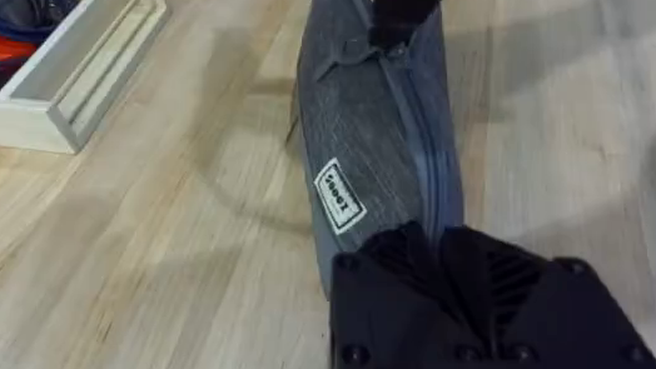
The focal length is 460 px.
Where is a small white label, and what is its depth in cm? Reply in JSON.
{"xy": [338, 197], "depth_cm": 23.4}
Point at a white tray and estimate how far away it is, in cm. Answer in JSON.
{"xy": [65, 64], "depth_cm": 34.5}
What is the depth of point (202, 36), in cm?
40.2
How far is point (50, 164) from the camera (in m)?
0.32
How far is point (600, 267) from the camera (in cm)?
25.5
